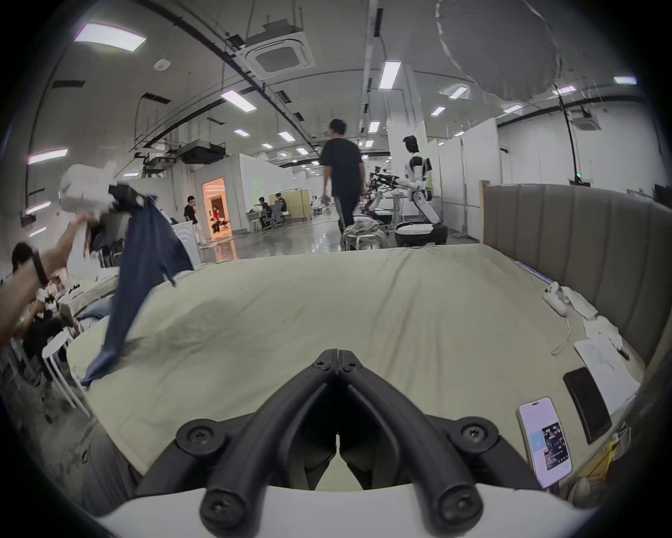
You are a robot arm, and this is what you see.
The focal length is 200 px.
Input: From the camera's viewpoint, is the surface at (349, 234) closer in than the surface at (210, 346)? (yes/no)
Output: No.
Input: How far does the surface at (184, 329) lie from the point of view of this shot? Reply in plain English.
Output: The depth is 0.47 m.
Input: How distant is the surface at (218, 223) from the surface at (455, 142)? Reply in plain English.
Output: Straight line: 8.27 m.
